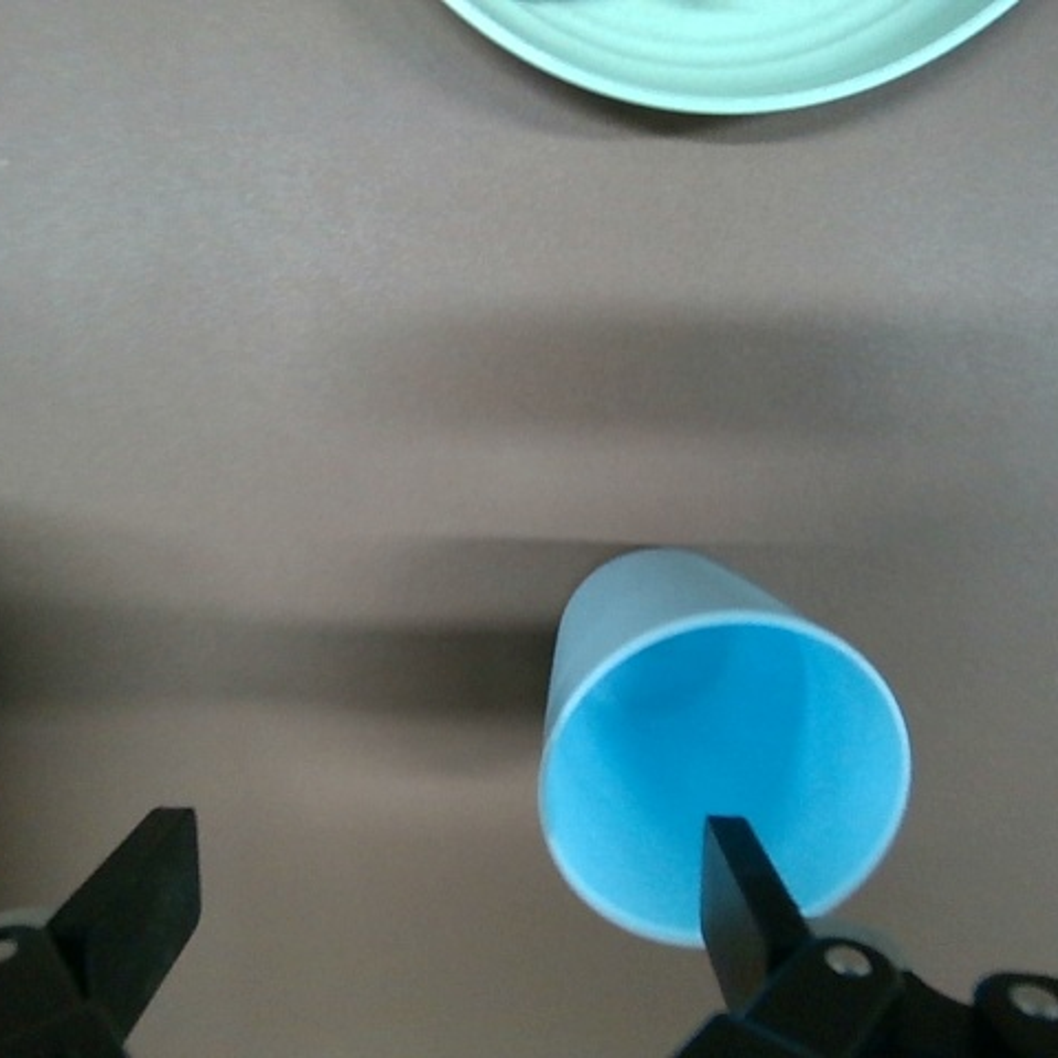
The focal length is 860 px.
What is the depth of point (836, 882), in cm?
18.3
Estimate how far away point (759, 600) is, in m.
0.193
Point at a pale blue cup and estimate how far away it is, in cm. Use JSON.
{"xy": [702, 704], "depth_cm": 25.4}
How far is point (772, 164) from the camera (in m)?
0.222
